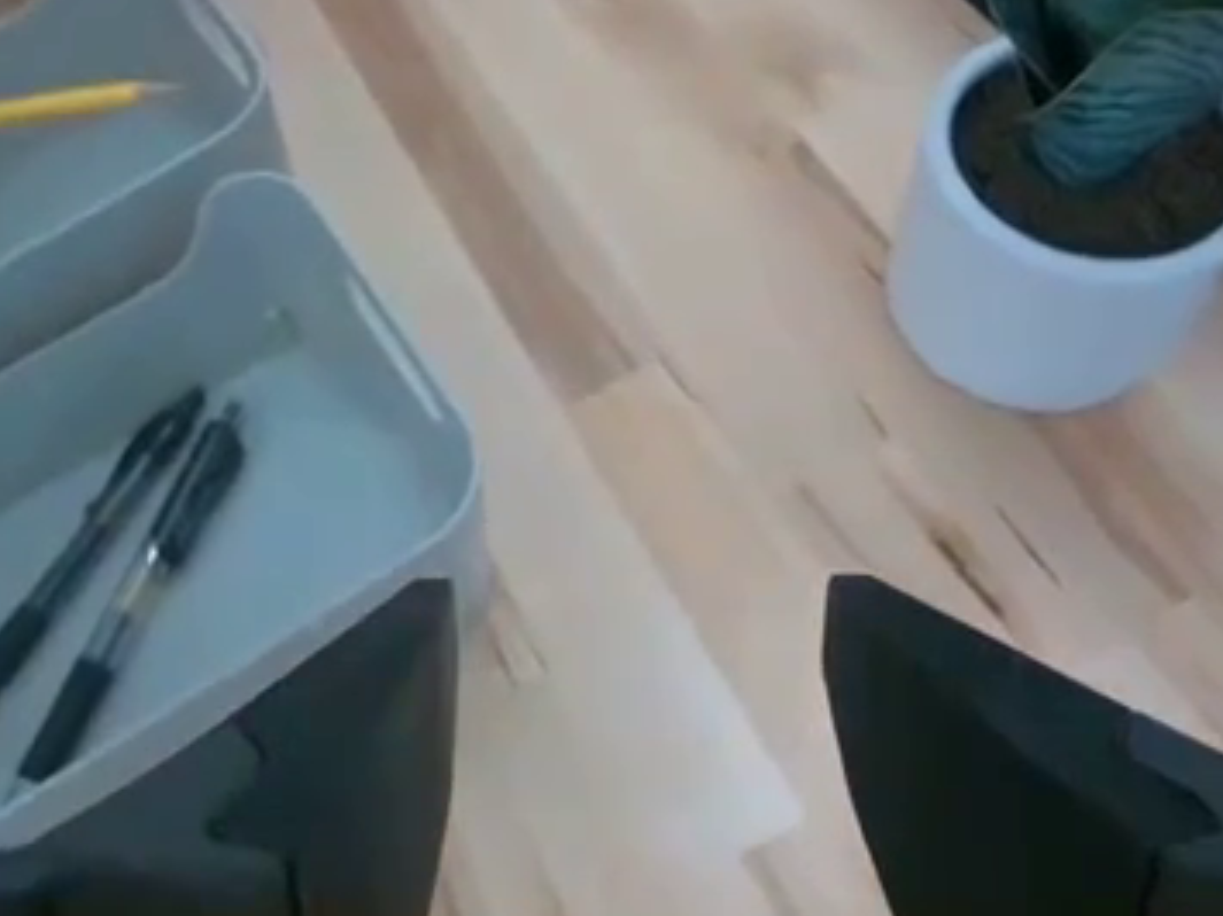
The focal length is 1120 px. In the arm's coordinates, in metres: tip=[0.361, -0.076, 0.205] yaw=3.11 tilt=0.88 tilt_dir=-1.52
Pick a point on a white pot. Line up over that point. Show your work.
White pot: pixel (1038, 325)
Going straight down, the gripper lands at: (648, 897)
Offset right in the picture: about 0.118 m
Offset up in the picture: about 0.146 m
Picture right, in the arm's axes = (cos(yaw), sin(yaw)) = (cos(3.11), sin(3.11)) = (-1.000, 0.032)
Picture up, in the arm's axes = (-sin(yaw), cos(yaw)) = (-0.032, -1.000)
Move = offset right * picture right + offset up * picture up = 0.118 * (-1.000, 0.032) + 0.146 * (-0.032, -1.000) = (-0.123, -0.142) m
Target = tip + move = (0.361, -0.076) + (-0.123, -0.142) = (0.238, -0.218) m
Length of the move = sqrt((-0.123)^2 + (-0.142)^2) = 0.188 m
Already lined up (within 0.02 m)? 0.188 >= 0.02, so no
